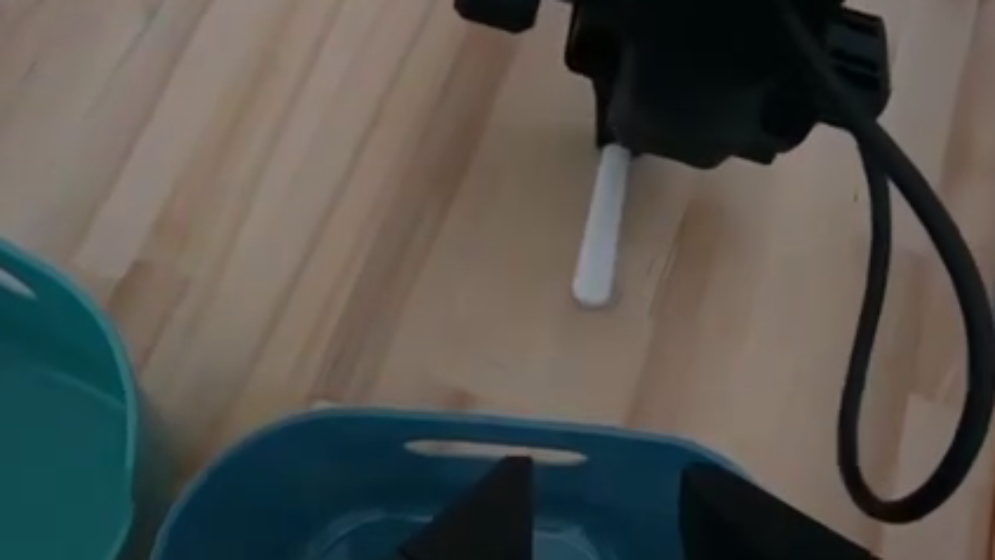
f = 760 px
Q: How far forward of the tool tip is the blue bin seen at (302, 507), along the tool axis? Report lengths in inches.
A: 5.9
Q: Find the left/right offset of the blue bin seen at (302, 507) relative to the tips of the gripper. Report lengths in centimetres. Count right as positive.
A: -10.3
